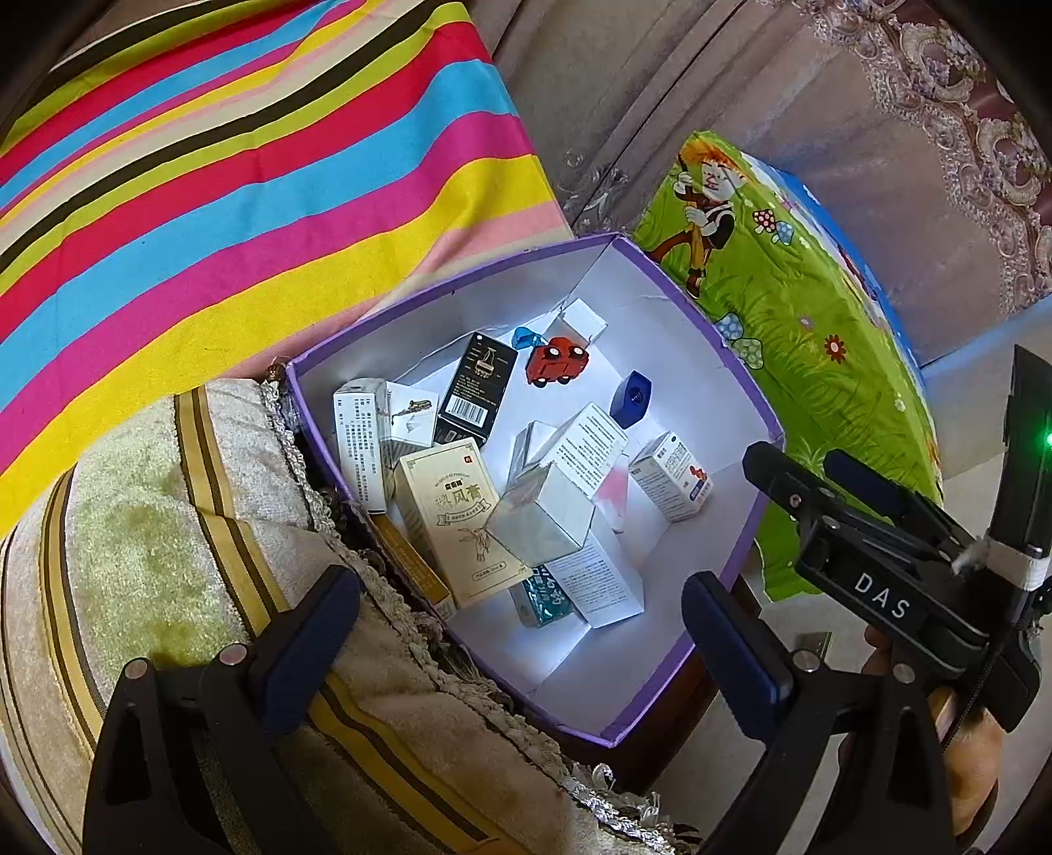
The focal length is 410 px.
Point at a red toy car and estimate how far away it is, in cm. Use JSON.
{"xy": [560, 360], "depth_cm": 33.6}
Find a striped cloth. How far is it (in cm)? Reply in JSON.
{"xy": [224, 182], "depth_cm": 18.3}
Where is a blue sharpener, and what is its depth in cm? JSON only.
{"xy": [630, 402], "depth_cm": 35.6}
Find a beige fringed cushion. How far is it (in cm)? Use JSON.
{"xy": [184, 529], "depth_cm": 8.1}
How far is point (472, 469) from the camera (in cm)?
24.5
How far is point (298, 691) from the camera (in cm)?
6.7
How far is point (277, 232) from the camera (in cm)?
18.7
